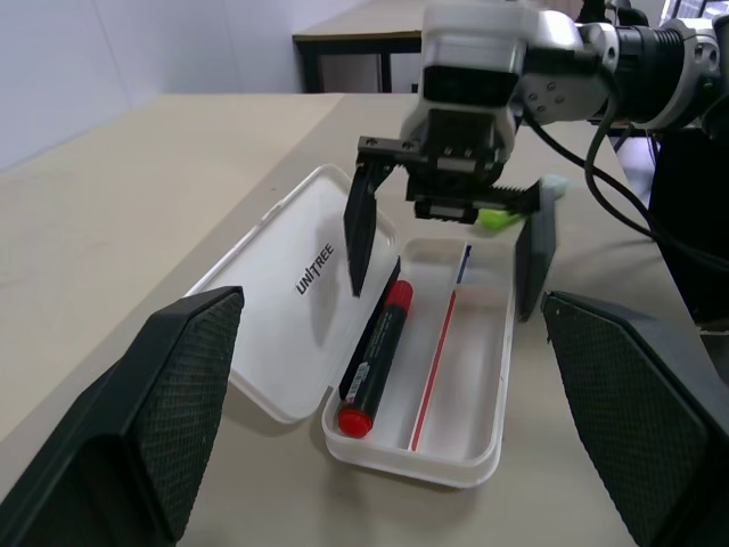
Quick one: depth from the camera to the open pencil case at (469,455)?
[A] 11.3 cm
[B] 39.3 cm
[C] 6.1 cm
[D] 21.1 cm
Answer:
[D]
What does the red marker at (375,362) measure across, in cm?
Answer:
1.6 cm
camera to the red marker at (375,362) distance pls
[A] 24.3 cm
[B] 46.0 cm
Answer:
[A]
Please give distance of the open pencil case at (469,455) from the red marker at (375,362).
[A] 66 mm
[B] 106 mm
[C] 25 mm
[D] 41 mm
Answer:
[A]
